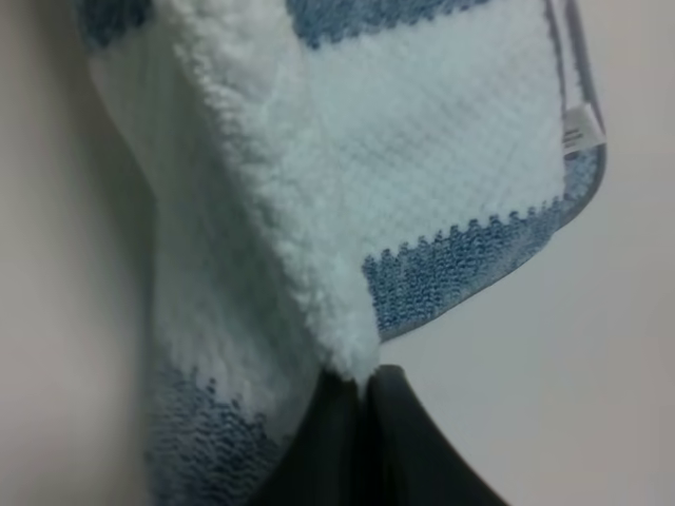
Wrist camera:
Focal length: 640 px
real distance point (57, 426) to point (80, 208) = 9 cm
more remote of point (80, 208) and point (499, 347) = Point (499, 347)
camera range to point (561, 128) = 27 cm
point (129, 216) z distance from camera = 24 cm
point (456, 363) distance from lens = 31 cm
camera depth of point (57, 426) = 25 cm
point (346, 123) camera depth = 23 cm
